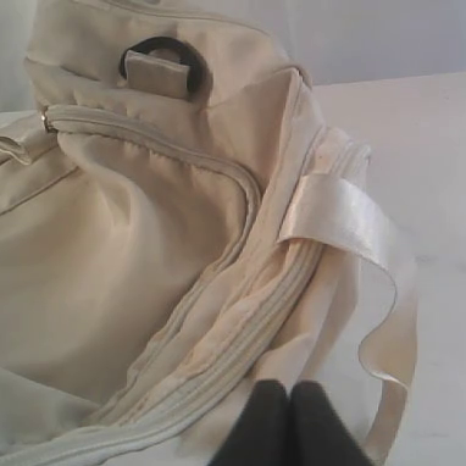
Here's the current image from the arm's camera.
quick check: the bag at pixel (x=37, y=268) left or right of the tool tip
left
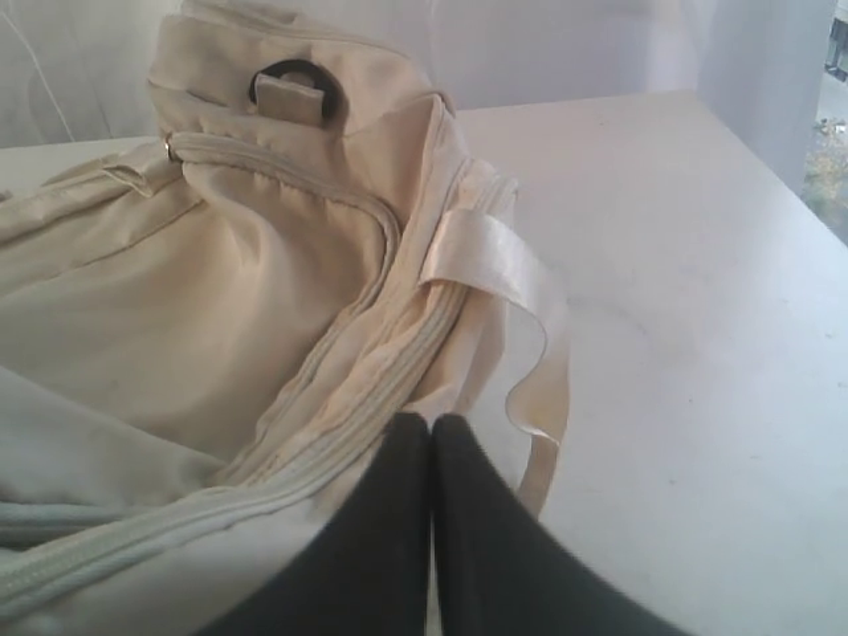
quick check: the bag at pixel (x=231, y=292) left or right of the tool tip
left
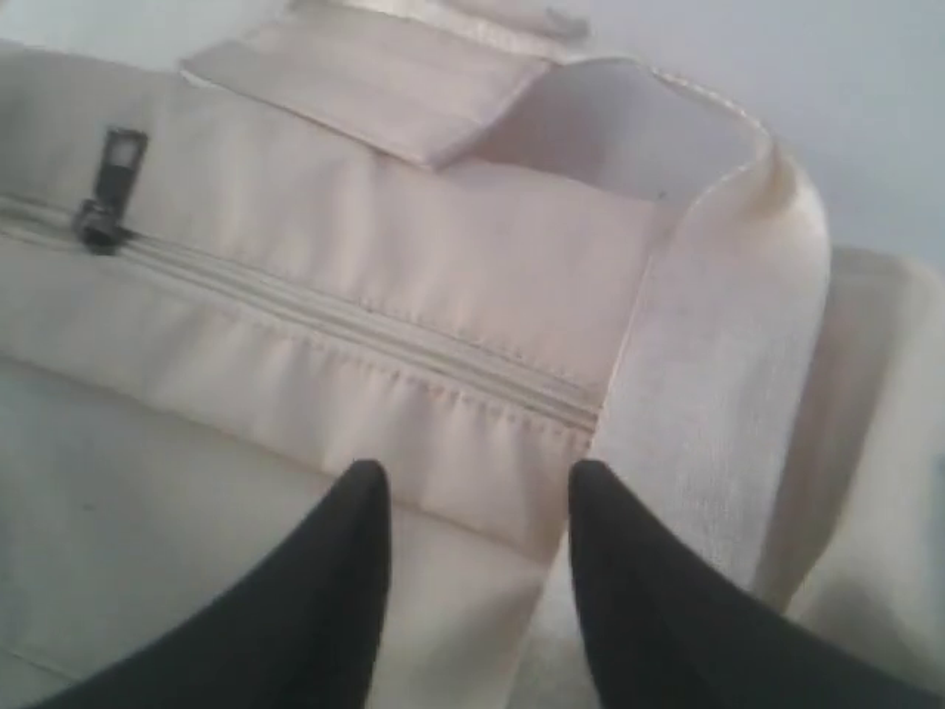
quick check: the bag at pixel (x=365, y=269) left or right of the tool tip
left
